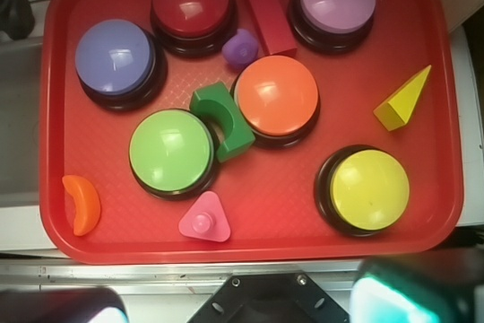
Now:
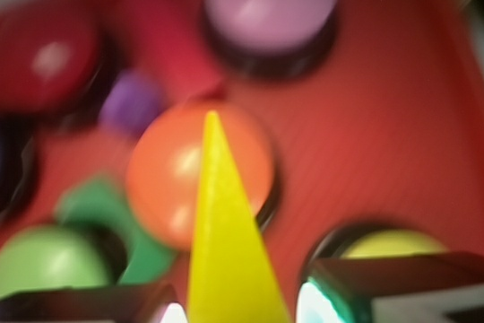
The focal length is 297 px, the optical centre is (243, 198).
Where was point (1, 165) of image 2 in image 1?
[152, 65]
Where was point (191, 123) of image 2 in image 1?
[279, 64]
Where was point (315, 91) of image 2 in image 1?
[348, 64]
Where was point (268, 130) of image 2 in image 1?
[316, 82]
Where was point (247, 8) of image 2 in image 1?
[322, 5]
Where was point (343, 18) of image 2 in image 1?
[375, 24]
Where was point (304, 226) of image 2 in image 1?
[326, 143]
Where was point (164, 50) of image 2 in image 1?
[264, 19]
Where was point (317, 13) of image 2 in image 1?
[361, 18]
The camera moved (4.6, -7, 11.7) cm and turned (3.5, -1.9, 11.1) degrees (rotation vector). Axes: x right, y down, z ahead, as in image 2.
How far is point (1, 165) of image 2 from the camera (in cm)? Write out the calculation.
Same point in image 1: (152, 65)
Lens distortion: too large to triangulate
Depth ~ 16.4 cm
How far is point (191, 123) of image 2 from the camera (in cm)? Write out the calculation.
Same point in image 1: (279, 64)
Lens distortion: small
Corrected for the turn = (279, 64) rotated by (-3.5, 1.9, -11.1) degrees = (264, 80)
Shift in x = 264 - 191 = 73 px
Pixels from centre = 264 - 243 = 21 px
Depth = (focal length * move right - pixels from centre * move ahead) / shift = (297 * 4.6 - 21 * 11.7) / 73 = (1366.2 - 245.7) / 73 = 1120.5 / 73 = 15.3 cm
